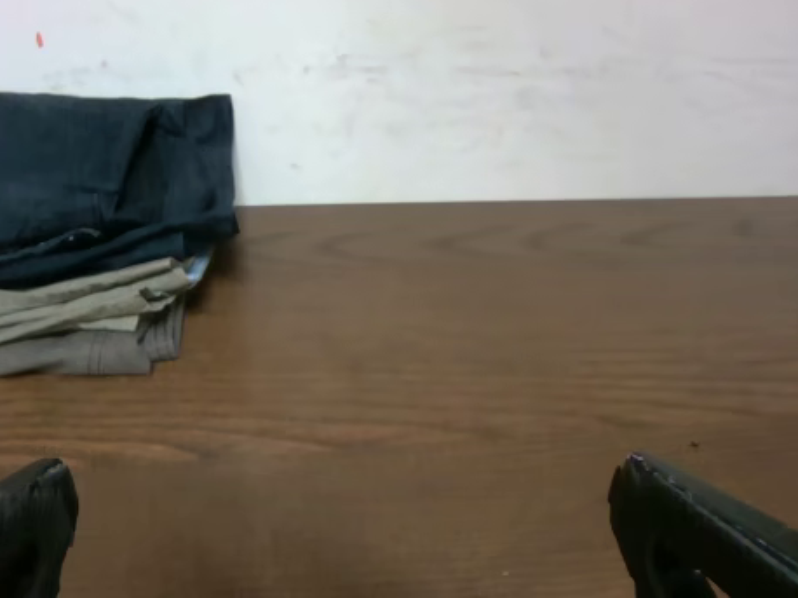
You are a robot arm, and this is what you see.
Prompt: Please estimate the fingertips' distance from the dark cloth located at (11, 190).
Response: 41.3 centimetres

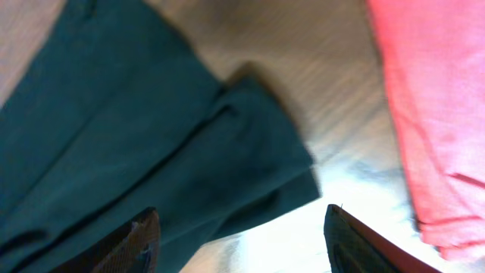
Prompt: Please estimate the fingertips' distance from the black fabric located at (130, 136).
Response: 17.1 centimetres

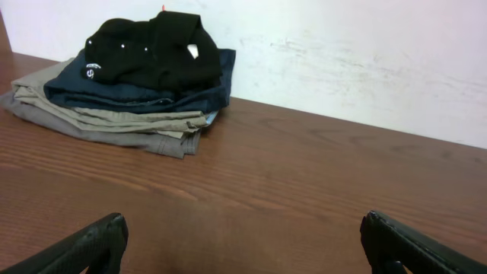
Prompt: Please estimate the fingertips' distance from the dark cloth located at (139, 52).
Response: 39.0 centimetres

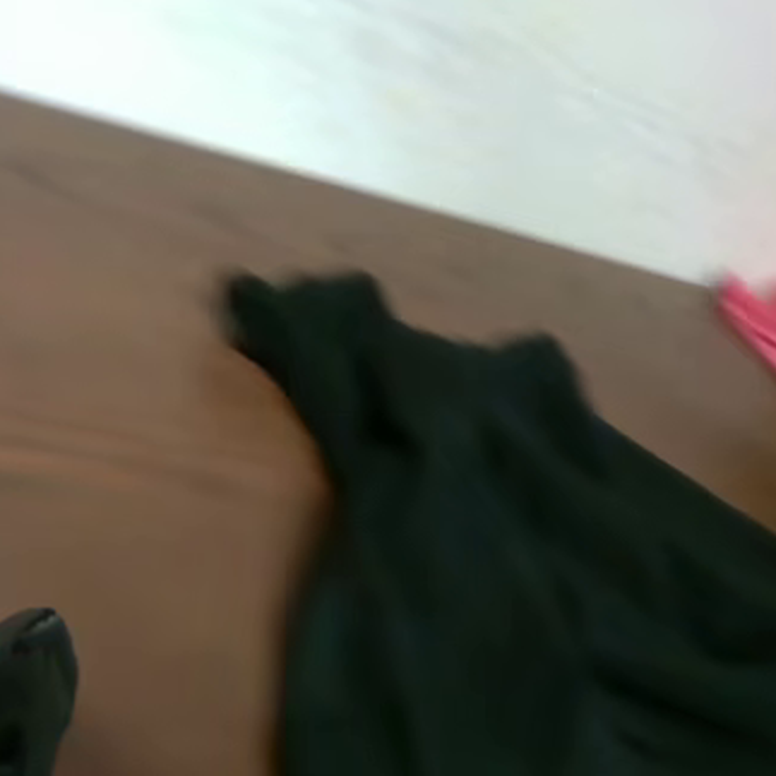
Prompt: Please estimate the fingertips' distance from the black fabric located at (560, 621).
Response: 24.8 centimetres

